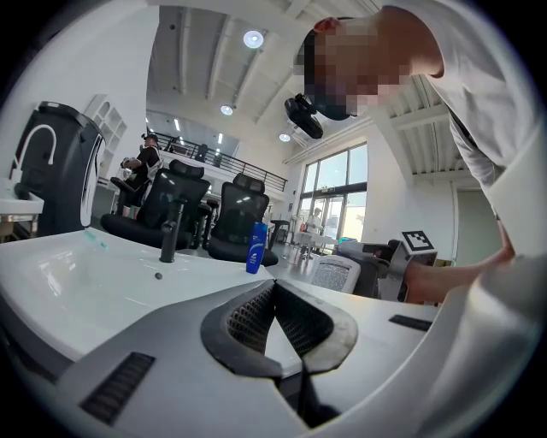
For this image, is pixel (338, 157) less than 3 metres away from the camera? Return JSON.
Answer: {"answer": false}
What distance separates pixel (292, 198) from the camera, in m? Return JSON.
Answer: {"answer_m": 6.53}
What's the z-distance of pixel (208, 174) from the camera, in m? Return JSON.
Answer: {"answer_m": 5.29}
ok so pixel (228, 109) and pixel (224, 221), which one is further away from the camera in this shot
Return JSON.
Answer: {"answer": "pixel (228, 109)"}
How far into the scene is pixel (327, 198), counting from the camera, in m? Return JSON.
Answer: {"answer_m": 5.21}
Depth reading at pixel (179, 143), in m? Return JSON.
Answer: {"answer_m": 4.99}
